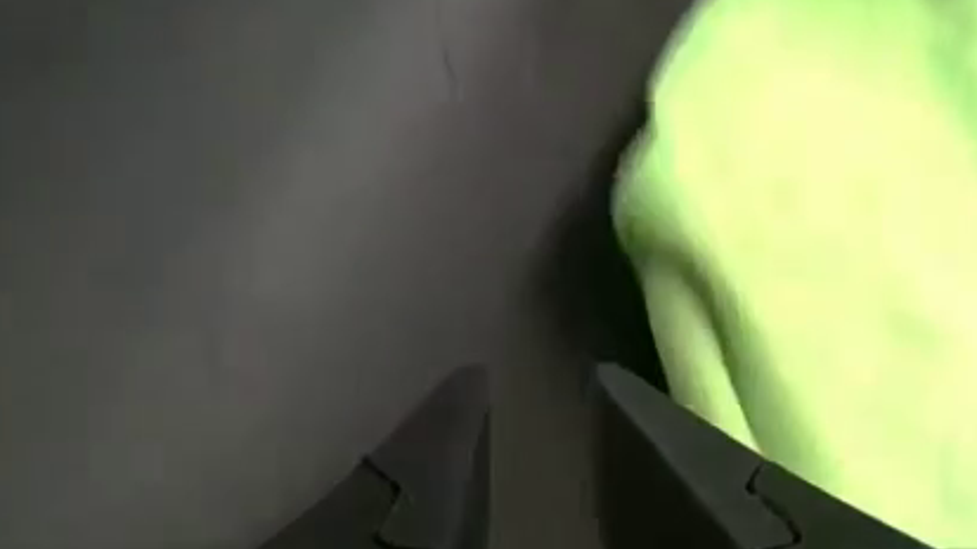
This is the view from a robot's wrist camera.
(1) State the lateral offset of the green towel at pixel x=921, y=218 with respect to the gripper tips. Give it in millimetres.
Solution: 125 to the right
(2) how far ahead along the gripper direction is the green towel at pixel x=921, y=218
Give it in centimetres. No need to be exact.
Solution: 13
